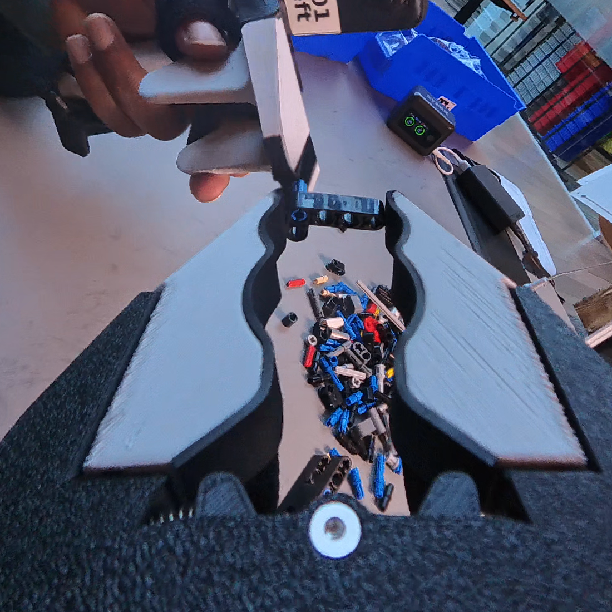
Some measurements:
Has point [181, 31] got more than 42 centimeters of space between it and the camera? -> Nope
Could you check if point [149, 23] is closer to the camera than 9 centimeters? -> Nope
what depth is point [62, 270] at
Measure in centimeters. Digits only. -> 23.8
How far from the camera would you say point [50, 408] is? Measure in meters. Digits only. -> 0.076
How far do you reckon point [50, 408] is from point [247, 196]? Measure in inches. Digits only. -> 11.3
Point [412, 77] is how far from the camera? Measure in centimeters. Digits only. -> 59.3
